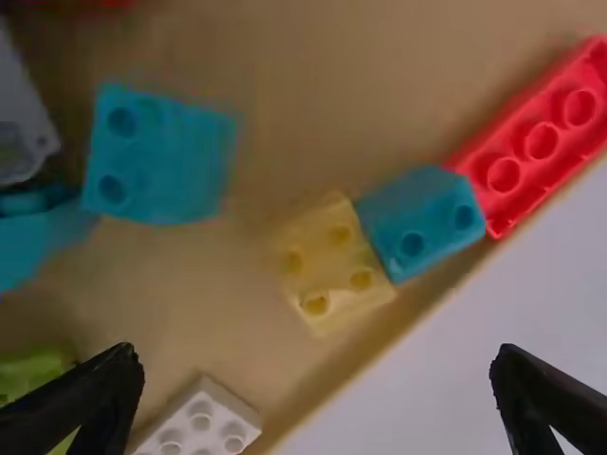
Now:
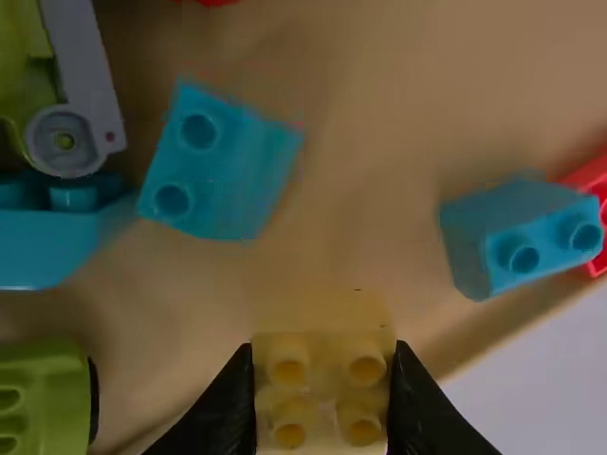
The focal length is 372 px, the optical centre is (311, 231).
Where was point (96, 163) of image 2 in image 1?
[33, 167]
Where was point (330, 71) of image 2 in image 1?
[250, 50]
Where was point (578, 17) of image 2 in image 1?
out of view
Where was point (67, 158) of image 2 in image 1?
[6, 166]
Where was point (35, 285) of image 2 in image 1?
[0, 290]
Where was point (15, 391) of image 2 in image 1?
[5, 394]
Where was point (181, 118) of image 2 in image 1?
[103, 112]
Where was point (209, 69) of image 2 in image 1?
[135, 66]
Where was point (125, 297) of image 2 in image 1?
[100, 296]
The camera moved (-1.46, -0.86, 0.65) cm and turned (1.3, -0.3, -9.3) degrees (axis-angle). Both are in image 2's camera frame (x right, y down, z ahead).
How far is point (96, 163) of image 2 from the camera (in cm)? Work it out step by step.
In image 1: (33, 167)
Lens distortion: small
With the camera's turn undone = (33, 167) rotated by (-1.3, 0.3, 9.3) degrees = (51, 132)
Disparity in x = 51 − 96 = -45 px
Pixels from centre = 51 − 311 = -260 px
Depth = (focal length × move right − pixels from centre × move ahead) ÷ disparity = (372 × (-1.46) − (-260) × 0.65) ÷ (-45) = (-543.12 − (-169)) ÷ (-45) = -374.12 ÷ (-45) = 8.3 cm
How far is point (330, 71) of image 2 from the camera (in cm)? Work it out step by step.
In image 1: (250, 50)
Lens distortion: small
With the camera's turn undone = (250, 50) rotated by (-1.3, 0.3, 9.3) degrees = (282, 53)
Disparity in x = 282 − 330 = -48 px
Pixels from centre = 282 − 311 = -29 px
Depth = (focal length × move right − pixels from centre × move ahead) ÷ disparity = (372 × (-1.46) − (-29) × 0.65) ÷ (-48) = (-543.12 − (-18.85)) ÷ (-48) = -524.27 ÷ (-48) = 10.9 cm
